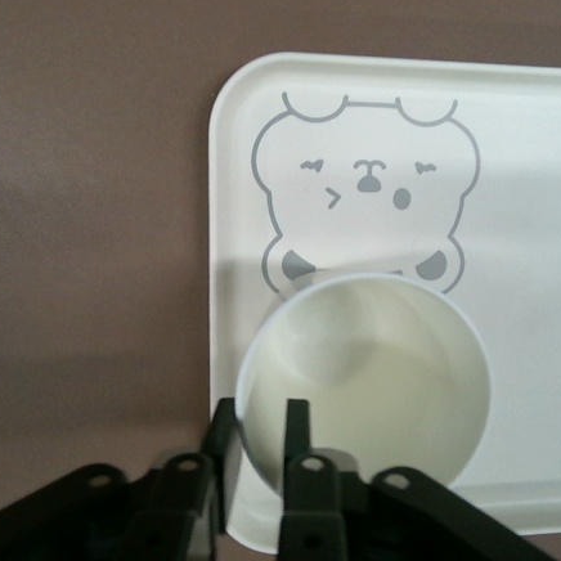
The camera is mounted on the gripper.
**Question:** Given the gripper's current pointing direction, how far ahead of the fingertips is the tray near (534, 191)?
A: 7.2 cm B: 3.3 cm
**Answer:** A

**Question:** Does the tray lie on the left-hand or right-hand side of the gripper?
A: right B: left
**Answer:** A

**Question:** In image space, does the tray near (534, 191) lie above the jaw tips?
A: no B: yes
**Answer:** B

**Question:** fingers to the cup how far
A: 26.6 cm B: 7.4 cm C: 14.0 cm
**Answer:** B

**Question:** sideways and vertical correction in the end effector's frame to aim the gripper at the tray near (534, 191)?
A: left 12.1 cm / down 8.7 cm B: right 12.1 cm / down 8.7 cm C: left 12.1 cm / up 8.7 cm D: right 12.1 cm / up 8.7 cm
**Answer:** D

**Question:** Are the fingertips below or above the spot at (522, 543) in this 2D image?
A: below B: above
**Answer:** B

